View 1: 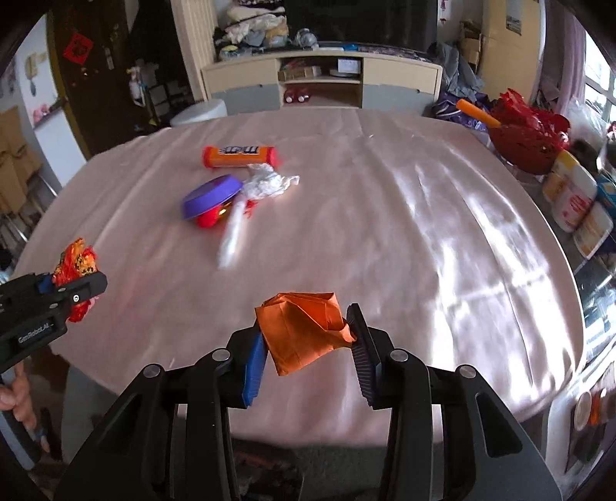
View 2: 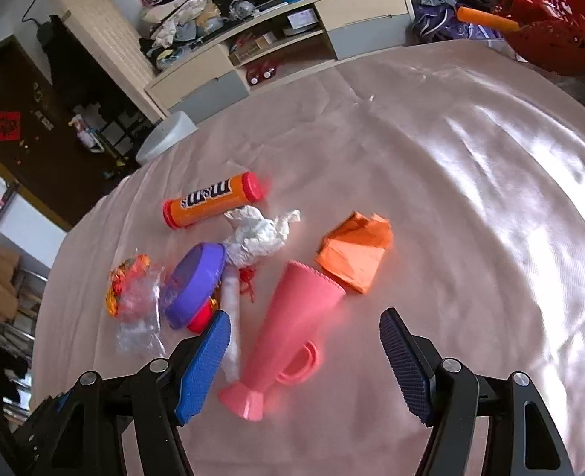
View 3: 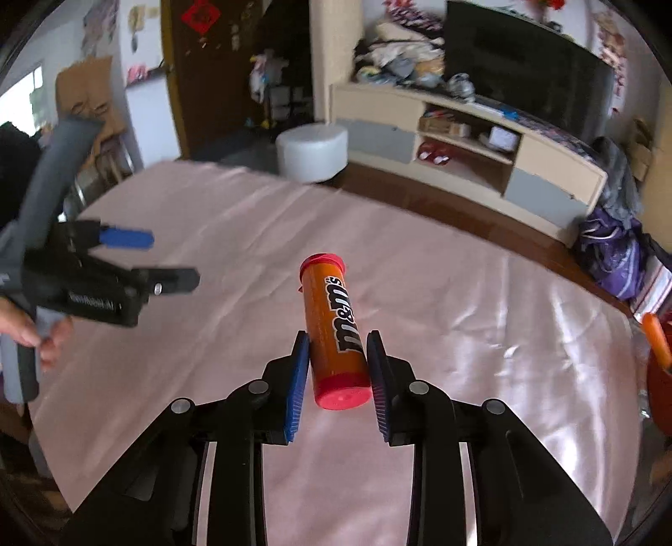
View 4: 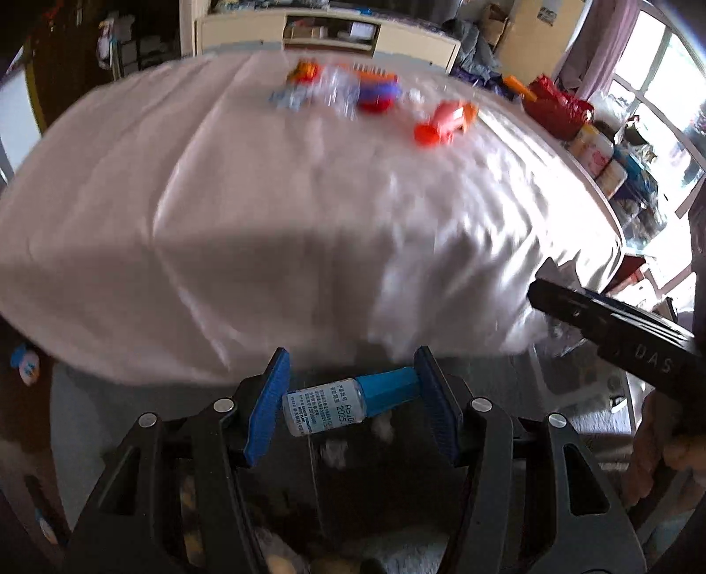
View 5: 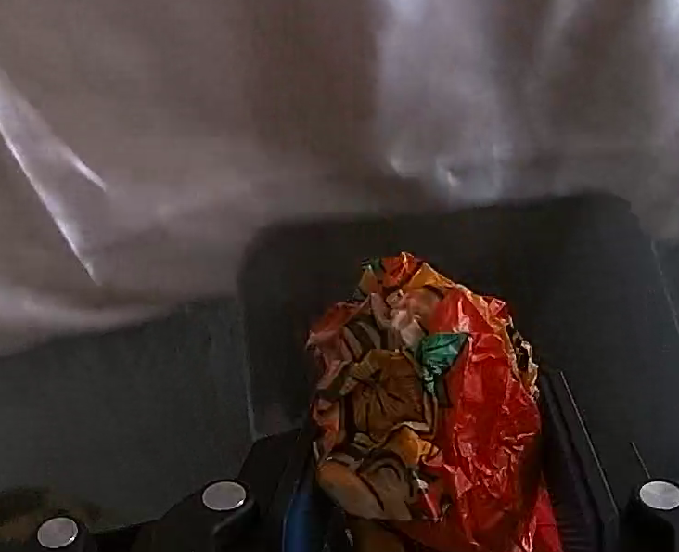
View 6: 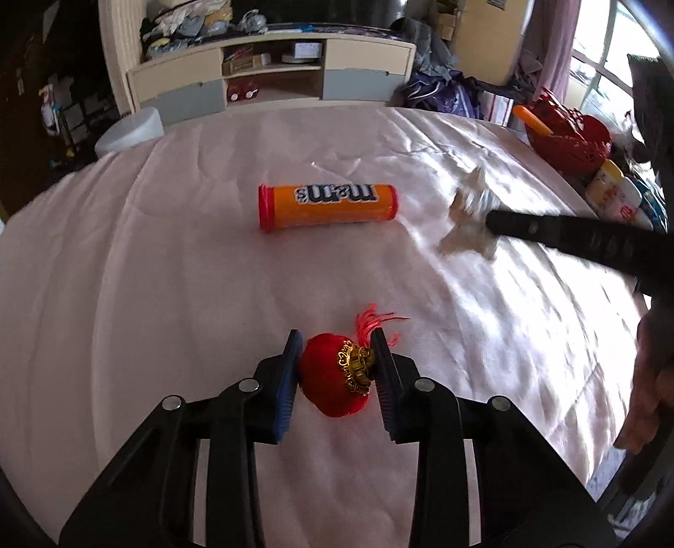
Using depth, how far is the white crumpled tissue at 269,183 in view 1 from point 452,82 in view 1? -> 157.2 centimeters
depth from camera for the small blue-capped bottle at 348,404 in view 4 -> 9.6 centimeters
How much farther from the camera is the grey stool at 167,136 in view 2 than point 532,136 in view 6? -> 67.7 centimeters
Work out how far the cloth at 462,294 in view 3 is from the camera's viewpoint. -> 23.6 centimeters
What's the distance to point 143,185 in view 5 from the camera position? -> 26.2 centimeters
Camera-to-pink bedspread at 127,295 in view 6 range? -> 13.6 centimeters
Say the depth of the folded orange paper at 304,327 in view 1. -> 9.1 centimeters
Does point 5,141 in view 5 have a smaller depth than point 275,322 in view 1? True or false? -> false
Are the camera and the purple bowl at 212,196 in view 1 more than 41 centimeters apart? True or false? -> false
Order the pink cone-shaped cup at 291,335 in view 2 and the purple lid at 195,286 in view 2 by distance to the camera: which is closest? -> the pink cone-shaped cup
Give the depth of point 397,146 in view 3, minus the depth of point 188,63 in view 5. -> 99.5 centimeters
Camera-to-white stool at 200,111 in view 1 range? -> 102.4 centimeters
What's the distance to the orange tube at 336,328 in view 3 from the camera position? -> 11.2 centimeters
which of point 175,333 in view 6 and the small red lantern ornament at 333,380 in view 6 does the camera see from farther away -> point 175,333 in view 6
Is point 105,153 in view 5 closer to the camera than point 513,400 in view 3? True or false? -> false
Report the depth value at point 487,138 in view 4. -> 29.9 centimeters
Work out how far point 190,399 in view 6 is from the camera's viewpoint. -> 10.9 centimeters
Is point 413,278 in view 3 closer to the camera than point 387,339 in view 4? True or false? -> true
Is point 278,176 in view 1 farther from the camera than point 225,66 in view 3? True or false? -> false
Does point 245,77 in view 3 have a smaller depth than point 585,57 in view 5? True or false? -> false
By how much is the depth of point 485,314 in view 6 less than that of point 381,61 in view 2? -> 14.6 centimeters
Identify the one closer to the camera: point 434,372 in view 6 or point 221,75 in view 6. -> point 434,372 in view 6
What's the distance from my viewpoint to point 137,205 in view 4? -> 14.2 centimeters
